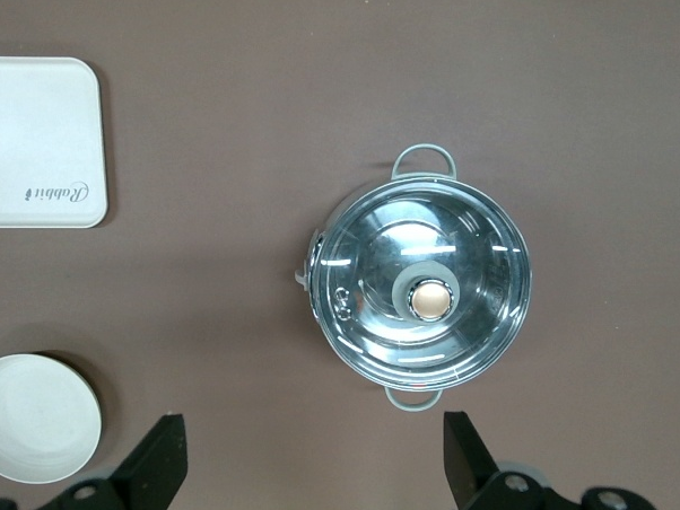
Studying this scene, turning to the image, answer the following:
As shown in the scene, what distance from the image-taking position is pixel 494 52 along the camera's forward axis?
0.571 meters

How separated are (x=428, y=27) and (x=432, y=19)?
0.011 metres

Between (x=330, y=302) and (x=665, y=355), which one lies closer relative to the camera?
(x=330, y=302)

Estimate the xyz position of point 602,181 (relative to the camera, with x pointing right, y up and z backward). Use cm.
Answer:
(36.0, 10.1, -59.3)

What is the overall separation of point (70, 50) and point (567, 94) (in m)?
0.656

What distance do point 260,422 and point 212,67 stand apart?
50.2 cm

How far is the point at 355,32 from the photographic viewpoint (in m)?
0.568

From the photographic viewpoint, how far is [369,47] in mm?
571

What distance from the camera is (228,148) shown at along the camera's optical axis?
589 millimetres

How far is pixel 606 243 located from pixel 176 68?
630 mm

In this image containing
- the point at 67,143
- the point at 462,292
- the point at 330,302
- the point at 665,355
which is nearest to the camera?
the point at 330,302

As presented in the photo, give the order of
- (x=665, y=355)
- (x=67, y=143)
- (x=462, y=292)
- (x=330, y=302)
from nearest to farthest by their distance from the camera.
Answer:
(x=330, y=302), (x=462, y=292), (x=67, y=143), (x=665, y=355)

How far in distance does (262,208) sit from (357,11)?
28.4 centimetres

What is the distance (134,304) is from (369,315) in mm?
334

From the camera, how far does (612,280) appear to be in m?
0.612

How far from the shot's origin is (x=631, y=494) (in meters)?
0.094

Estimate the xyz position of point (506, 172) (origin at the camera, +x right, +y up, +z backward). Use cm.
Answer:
(22.7, 11.3, -59.2)

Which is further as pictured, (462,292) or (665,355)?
(665,355)

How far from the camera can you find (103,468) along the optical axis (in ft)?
2.143

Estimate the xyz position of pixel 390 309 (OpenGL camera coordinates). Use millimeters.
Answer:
(65, -71, -567)

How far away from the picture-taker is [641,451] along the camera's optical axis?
2.124 ft

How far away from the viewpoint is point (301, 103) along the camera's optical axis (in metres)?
0.581

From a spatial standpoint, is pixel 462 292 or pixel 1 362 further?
pixel 1 362
